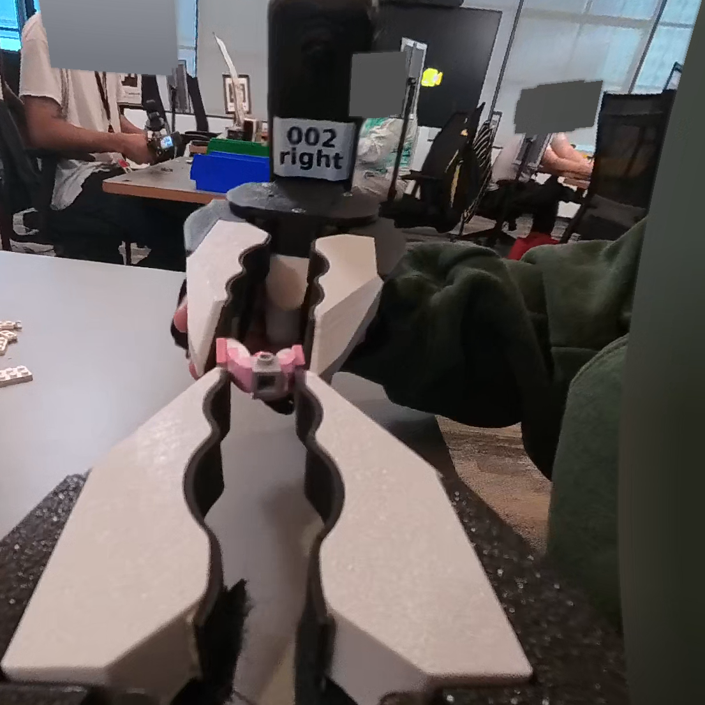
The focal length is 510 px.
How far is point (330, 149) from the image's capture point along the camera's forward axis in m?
0.271

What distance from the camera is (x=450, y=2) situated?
5346 millimetres

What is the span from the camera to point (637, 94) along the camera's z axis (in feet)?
7.504

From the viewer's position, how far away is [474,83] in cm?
555.6

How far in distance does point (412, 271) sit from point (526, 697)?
298mm

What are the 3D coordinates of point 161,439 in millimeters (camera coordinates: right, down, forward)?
(-39, 18, 98)

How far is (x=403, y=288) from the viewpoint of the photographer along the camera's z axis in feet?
1.040

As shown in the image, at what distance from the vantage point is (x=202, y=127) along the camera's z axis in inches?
165.89

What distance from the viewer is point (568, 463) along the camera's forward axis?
0.818ft

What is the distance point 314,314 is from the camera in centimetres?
16.8

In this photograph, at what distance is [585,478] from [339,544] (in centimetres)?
18.2

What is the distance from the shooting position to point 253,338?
252mm

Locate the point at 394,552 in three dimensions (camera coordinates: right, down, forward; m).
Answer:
(0.006, 0.031, 0.078)

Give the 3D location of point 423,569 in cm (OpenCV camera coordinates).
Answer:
(1.0, 3.3, 7.6)

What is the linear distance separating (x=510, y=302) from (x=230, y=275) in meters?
0.193
